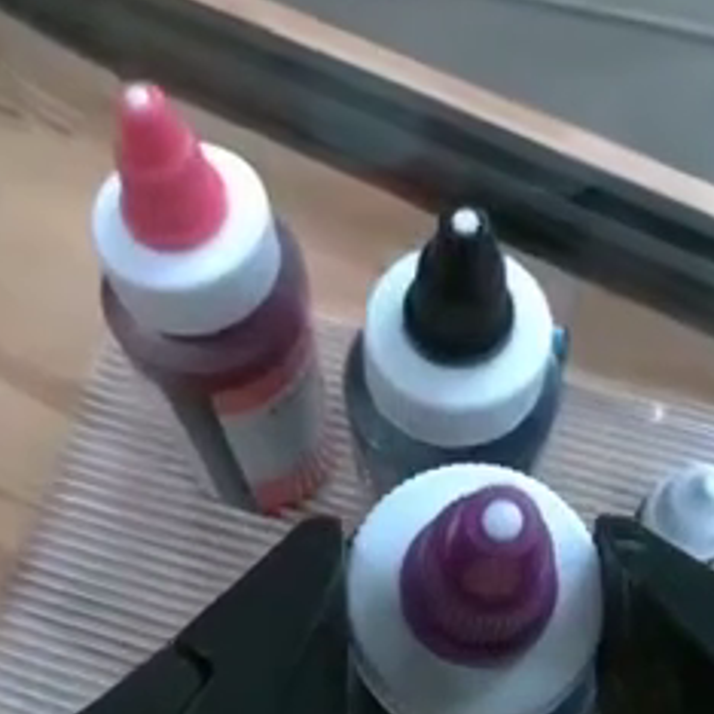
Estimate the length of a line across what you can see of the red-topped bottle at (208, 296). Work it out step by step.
Physical span ~ 3.3 cm
Edge pixels: (120, 347), (298, 246)
Span in pixels = sqrt((298 - 120)**2 + (347 - 246)**2) = 205 px
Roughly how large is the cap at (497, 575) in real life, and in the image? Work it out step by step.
Physical span ~ 1.4 cm
Edge pixels: (401, 575), (553, 575)
Span in pixels = 553 - 401 = 152 px
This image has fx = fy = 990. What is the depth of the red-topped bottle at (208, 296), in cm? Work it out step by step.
Depth = focal length * physical span / span in pixels = 990 * 3.3 / 205 = 15.9 cm
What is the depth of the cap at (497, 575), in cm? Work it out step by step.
Depth = focal length * physical span / span in pixels = 990 * 1.4 / 152 = 9.1 cm
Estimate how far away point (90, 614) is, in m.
0.223
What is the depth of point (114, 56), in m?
0.290
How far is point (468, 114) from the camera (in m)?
0.261
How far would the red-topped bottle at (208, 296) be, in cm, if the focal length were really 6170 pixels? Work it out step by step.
Depth = focal length * physical span / span in pixels = 6170 * 3.3 / 205 = 99.3 cm
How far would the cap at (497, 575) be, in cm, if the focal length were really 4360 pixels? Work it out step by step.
Depth = focal length * physical span / span in pixels = 4360 * 1.4 / 152 = 40.2 cm
